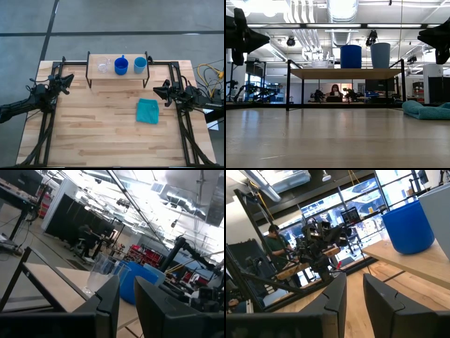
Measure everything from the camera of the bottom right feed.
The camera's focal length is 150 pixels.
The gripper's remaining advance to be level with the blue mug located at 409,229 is 18 centimetres.
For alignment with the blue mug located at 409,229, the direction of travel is right.
